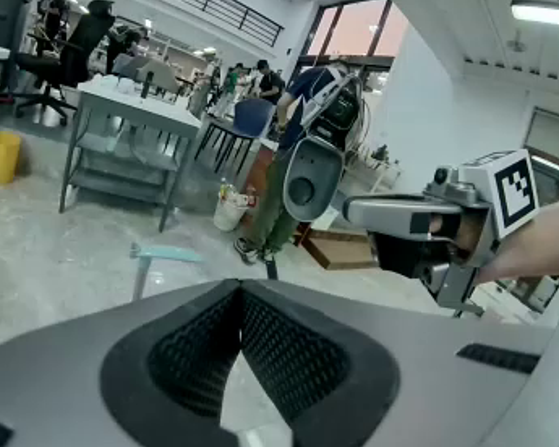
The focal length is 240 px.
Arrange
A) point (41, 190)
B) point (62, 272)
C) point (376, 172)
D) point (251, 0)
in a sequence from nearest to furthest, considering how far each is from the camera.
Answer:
point (62, 272), point (41, 190), point (376, 172), point (251, 0)

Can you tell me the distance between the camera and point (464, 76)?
300.6 centimetres

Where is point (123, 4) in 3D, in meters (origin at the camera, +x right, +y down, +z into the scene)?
(-3.826, -5.378, 3.822)

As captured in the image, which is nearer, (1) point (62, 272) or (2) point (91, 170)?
(1) point (62, 272)

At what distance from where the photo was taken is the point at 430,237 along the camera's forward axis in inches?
8.81

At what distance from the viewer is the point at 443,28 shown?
7.516 feet

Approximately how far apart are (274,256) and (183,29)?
21.124 ft

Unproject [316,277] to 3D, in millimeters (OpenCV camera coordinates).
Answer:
(308, 451, 2097)

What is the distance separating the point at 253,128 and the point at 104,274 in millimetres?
1925

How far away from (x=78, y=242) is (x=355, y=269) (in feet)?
7.905

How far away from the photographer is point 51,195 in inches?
46.92

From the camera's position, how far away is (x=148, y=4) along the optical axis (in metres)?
4.049

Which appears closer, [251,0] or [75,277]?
[75,277]

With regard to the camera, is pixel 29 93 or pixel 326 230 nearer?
pixel 29 93

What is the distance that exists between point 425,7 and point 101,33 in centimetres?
341.8

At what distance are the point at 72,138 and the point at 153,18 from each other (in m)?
6.191

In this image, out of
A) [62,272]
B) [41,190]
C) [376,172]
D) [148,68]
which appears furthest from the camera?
[376,172]

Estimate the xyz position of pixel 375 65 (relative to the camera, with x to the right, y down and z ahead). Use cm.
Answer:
(210.5, -315.6, 435.7)

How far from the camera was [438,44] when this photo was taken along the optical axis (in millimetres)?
2487

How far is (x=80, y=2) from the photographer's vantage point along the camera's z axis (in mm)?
3285

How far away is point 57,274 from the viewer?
867 mm

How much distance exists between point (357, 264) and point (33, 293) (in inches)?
101.05

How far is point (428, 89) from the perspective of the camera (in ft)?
11.285
